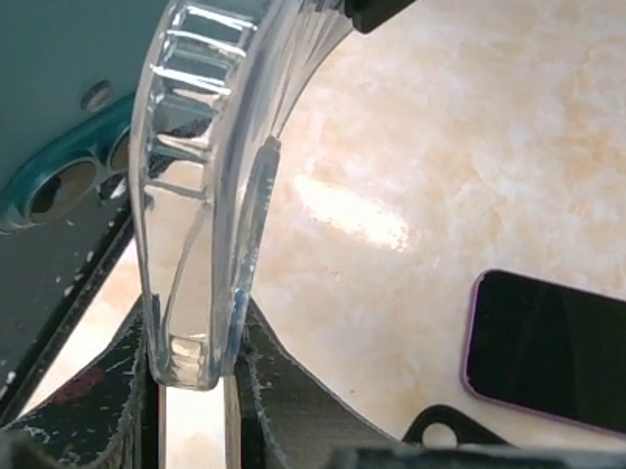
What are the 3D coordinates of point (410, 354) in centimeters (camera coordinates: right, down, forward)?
(5.0, 6.3, 36.7)

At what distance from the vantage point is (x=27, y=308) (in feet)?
1.156

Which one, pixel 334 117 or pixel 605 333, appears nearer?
pixel 605 333

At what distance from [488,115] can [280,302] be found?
0.177 metres

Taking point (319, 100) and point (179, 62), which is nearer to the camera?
point (179, 62)

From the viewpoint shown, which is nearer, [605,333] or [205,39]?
[205,39]

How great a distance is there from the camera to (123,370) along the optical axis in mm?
97

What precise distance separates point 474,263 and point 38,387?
24.8 cm

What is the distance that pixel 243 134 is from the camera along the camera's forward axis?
0.085 meters

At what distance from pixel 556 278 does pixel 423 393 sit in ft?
0.333

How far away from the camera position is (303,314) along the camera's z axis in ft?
1.212

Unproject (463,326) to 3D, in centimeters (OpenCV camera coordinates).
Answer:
(7.9, 4.9, 37.5)

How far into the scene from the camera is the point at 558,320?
0.373m

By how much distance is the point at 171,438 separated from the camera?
13.28 inches

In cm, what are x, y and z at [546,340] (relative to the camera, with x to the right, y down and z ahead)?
(11.9, 5.5, 36.8)

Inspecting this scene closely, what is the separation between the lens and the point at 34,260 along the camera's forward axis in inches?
14.27

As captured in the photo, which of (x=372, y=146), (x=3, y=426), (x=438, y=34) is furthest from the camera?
(x=438, y=34)

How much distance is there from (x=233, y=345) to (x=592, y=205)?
1.158 ft

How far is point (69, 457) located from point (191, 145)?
0.129ft

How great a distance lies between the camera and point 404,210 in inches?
15.75

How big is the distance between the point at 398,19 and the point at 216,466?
304 millimetres

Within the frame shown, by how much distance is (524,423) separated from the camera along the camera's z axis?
0.358 m

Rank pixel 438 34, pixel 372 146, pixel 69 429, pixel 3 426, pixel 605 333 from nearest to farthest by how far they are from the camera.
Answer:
1. pixel 69 429
2. pixel 3 426
3. pixel 605 333
4. pixel 372 146
5. pixel 438 34
